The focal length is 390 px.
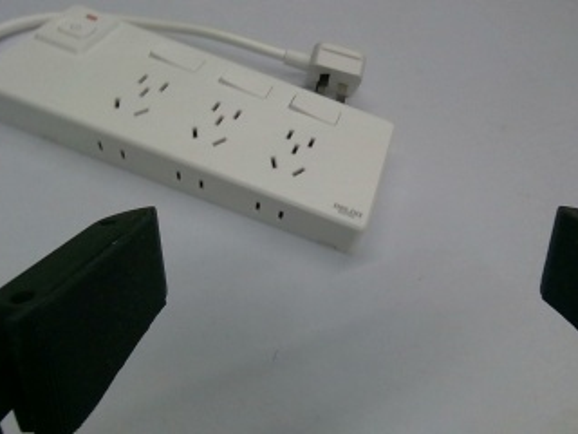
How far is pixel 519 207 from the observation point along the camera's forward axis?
0.813ft

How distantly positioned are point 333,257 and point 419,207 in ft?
0.23

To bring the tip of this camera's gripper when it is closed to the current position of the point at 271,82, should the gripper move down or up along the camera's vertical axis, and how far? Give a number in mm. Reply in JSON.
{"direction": "up", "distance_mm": 83}

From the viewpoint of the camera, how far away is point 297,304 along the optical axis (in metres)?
0.19

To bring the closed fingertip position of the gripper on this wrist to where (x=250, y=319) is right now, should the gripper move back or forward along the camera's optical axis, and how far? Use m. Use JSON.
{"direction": "forward", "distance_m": 0.069}

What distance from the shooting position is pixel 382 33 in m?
0.34

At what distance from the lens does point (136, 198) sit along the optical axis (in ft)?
0.68

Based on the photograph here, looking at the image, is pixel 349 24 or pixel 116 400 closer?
pixel 116 400

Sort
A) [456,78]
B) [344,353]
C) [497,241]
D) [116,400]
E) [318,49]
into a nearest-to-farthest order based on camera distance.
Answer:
[116,400] → [344,353] → [497,241] → [318,49] → [456,78]

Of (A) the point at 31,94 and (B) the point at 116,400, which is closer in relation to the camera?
(B) the point at 116,400

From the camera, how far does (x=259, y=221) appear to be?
0.21 m

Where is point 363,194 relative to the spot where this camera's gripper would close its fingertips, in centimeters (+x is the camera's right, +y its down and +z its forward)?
(1.8, -1.4, 8.8)

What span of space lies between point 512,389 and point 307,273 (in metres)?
0.11

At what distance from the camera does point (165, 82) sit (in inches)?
8.87

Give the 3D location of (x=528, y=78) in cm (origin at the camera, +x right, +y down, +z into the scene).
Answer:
(22.3, -12.9, 34.4)

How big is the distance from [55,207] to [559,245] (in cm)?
20.7

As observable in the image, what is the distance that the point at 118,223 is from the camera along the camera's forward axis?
0.282ft

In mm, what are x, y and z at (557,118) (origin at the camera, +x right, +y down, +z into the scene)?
(231, -85, 316)

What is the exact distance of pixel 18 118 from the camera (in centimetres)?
21.6

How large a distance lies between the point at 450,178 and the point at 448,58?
14.8cm

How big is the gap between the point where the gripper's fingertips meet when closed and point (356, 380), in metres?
0.09

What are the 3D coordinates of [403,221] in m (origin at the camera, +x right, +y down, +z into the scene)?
(0.068, 0.003, 0.225)

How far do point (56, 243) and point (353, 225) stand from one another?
0.14 m

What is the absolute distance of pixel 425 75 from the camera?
1.038 ft

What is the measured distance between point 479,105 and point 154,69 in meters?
0.24

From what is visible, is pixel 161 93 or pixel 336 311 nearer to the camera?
pixel 336 311

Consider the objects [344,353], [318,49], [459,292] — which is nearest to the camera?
[344,353]
